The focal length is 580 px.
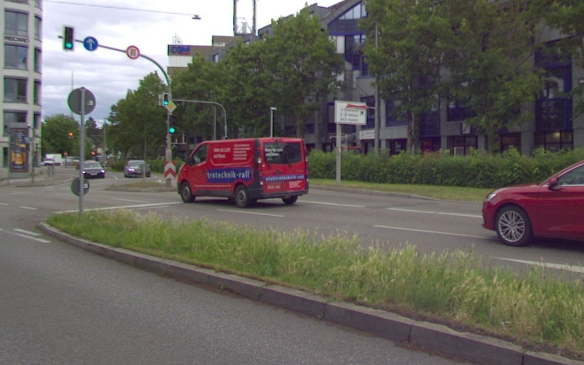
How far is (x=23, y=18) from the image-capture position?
65.0 metres

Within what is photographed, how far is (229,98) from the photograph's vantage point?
2293 inches

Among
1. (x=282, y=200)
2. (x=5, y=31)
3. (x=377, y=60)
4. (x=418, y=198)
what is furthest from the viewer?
(x=5, y=31)

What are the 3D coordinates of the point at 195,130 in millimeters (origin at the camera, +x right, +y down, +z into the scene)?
(-11360, -6145, 72229)

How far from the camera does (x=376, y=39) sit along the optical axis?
131ft

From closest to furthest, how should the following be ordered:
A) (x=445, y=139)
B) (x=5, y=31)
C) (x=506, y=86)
(x=506, y=86) < (x=445, y=139) < (x=5, y=31)

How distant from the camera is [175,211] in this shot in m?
19.2

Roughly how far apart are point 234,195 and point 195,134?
60.1m

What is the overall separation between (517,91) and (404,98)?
912 centimetres

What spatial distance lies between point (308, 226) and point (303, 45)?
1532 inches

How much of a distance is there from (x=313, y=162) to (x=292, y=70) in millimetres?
33349

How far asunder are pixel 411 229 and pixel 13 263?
7.16 meters

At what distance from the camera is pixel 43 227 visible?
52.2 feet

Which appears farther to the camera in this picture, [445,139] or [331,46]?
[331,46]

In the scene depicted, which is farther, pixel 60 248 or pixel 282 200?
pixel 282 200

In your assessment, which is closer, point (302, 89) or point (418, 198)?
point (418, 198)

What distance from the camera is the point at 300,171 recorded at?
1582 centimetres

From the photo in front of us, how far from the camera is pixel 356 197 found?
70.8 ft

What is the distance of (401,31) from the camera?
36.1m

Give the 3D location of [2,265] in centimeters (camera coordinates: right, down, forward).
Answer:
(-439, 122, 982)

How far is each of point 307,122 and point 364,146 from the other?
540 centimetres

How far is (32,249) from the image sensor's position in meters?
11.6

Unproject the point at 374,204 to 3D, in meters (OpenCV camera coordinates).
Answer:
(2.70, 0.71, 18.72)
